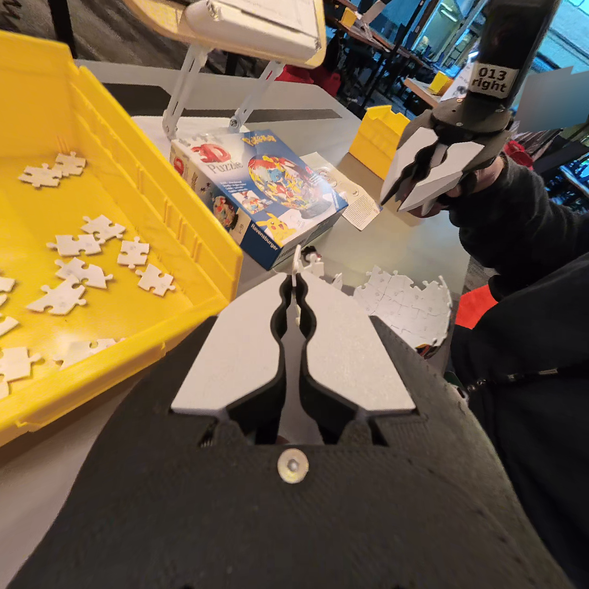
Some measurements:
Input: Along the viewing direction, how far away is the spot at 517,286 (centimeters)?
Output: 43.8 cm
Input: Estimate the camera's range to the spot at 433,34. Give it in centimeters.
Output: 446.8 cm
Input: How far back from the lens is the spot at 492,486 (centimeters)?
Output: 4.9 cm
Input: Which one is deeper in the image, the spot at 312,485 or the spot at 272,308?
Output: the spot at 272,308
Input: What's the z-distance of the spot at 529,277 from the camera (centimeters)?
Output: 41.6 cm
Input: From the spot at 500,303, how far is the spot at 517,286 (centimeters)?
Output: 9.3 cm
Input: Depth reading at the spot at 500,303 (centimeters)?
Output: 38.7 cm
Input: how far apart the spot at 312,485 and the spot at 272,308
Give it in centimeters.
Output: 6.1 cm
